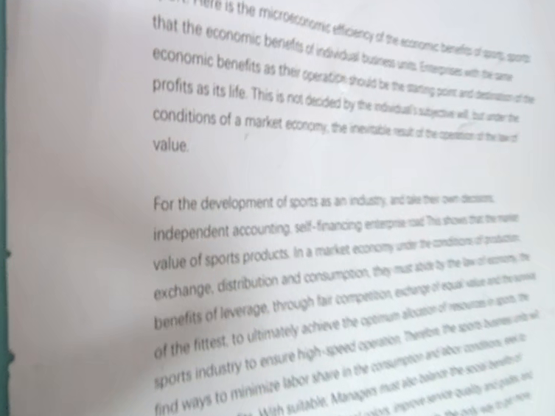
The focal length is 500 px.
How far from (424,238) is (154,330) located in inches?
3.61

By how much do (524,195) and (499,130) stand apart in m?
0.02

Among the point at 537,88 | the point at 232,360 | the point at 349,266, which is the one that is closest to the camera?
the point at 232,360

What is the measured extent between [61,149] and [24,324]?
35 millimetres

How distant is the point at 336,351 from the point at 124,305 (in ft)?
0.21

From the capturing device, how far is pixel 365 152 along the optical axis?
0.500ft

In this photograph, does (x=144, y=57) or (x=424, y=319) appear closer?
(x=144, y=57)

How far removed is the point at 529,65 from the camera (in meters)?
0.20

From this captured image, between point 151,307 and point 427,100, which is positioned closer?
point 151,307

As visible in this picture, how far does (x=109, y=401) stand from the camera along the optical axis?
10.5 cm

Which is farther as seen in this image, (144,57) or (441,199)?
(441,199)

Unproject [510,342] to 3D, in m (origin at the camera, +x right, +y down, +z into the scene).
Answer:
(0.075, 0.043, 0.189)

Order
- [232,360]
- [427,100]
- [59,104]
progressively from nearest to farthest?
[59,104]
[232,360]
[427,100]

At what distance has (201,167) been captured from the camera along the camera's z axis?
12.0 centimetres

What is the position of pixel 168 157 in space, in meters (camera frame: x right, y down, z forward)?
(-0.027, -0.011, 0.114)

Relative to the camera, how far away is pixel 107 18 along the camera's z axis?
0.11 meters

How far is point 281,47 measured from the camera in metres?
0.14

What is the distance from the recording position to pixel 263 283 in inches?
5.15

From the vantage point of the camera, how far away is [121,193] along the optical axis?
4.22 inches

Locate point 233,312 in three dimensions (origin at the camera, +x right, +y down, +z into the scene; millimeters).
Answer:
(-12, 25, 125)

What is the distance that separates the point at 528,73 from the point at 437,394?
11.1 centimetres

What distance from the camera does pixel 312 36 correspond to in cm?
14.2
